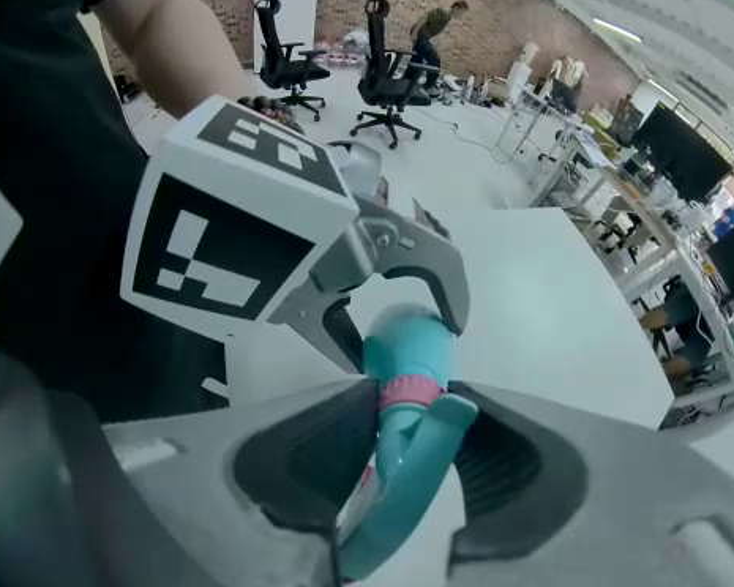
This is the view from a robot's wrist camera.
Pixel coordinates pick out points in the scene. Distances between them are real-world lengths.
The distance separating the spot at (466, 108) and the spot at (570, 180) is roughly 2.14 m.
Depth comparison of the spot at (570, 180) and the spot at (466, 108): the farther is the spot at (466, 108).
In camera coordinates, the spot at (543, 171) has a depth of 1.98 m.
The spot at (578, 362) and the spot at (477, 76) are 5.25 m apart.
